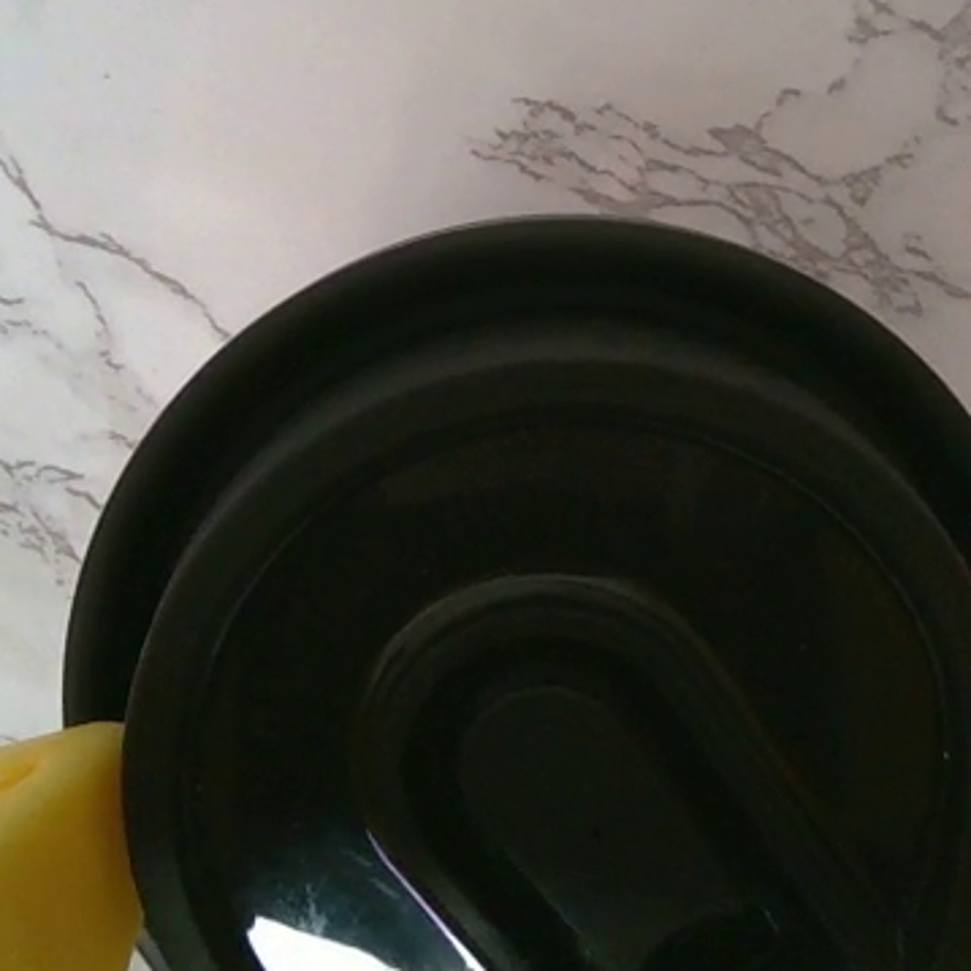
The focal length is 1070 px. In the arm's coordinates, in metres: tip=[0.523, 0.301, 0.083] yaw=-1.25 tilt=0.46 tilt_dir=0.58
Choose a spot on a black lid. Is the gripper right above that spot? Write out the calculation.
Black lid: pixel (554, 603)
Going straight down, the gripper lands at: (570, 781)
Gap right in the picture ≈ 0.000 m
Gap up in the picture ≈ 0.018 m
Picture right, in the arm's axes = (cos(yaw), sin(yaw)) = (cos(-1.25), sin(-1.25)) = (0.315, -0.949)
Picture up, in the arm's axes = (-sin(yaw), cos(yaw)) = (0.949, 0.315)
Move = gap right × picture right + gap up × picture up = 0.000 × (0.315, -0.949) + 0.018 × (0.949, 0.315) = (0.017, 0.006) m
New position = tip + move = (0.523, 0.301) + (0.017, 0.006) = (0.540, 0.307) m
Length of the move = √(0.017² + 0.006²) = 0.018 m
Lined up (within 0.02 m)? 0.018 < 0.02, so yes
